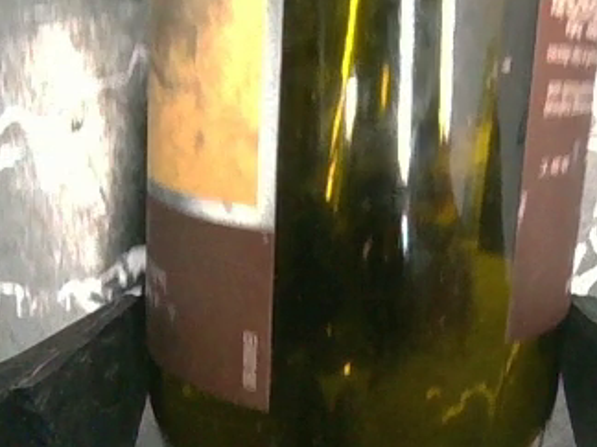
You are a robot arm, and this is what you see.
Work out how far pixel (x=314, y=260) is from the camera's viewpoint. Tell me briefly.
The depth is 10.7cm.
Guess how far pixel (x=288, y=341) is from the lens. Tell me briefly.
Close to 11.0cm.
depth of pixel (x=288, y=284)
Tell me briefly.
I'd say 10.9cm.
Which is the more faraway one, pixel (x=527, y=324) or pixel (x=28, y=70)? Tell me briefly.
That's pixel (x=28, y=70).
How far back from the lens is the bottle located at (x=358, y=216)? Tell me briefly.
10.4cm.
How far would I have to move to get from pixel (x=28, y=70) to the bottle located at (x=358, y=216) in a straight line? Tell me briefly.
The distance is about 9.9cm.
